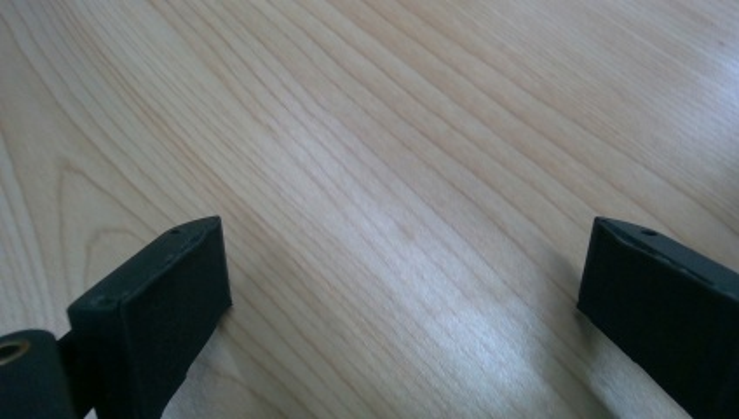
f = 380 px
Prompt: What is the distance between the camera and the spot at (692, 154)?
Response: 118mm

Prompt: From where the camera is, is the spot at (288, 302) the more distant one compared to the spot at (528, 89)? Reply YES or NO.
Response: NO

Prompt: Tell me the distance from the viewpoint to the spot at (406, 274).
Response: 102mm

